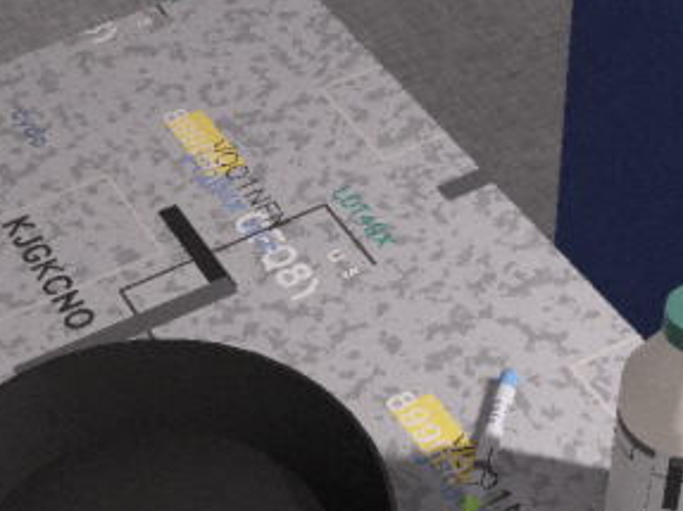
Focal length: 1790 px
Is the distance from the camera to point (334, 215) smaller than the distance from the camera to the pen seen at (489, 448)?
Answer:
no
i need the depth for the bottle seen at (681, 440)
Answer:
77.7 cm
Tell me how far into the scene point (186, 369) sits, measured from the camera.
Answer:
91.1 cm
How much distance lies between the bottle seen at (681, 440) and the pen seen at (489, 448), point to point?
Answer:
14.2 cm
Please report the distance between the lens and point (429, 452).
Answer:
91.0 cm
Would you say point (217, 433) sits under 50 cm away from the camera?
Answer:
no
